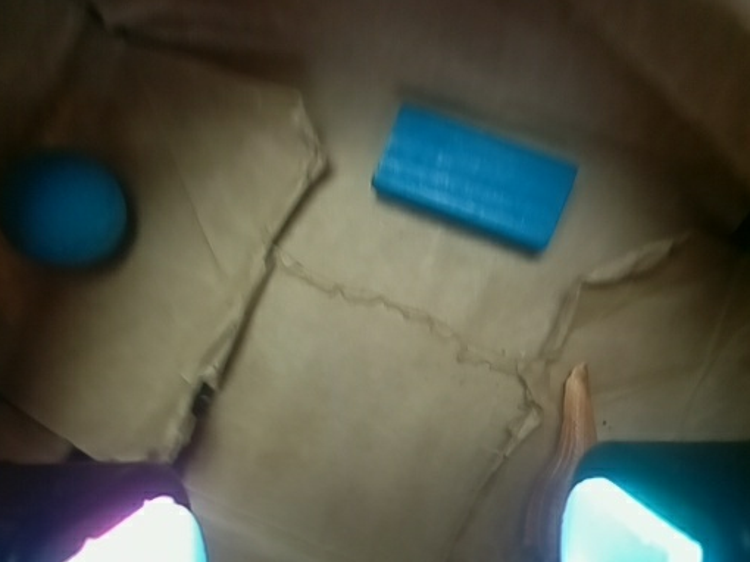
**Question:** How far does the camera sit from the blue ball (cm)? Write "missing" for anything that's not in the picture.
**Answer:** 16.9 centimetres

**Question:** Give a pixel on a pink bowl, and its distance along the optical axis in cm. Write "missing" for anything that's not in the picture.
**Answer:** missing

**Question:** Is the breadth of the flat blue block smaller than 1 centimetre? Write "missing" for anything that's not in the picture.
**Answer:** No

